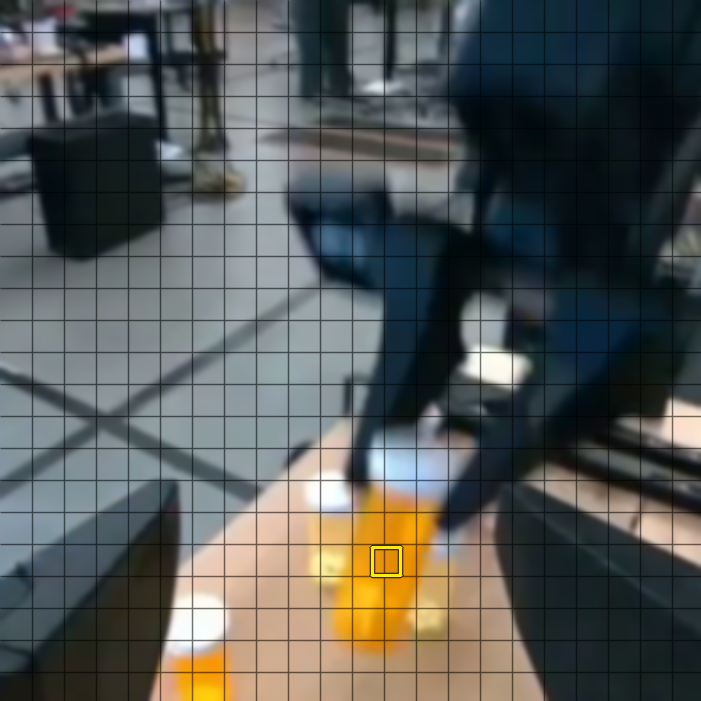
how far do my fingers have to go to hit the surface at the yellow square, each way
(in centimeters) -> 1.6 centimeters right, 5.1 centimeters down, 6.5 centimeters forward
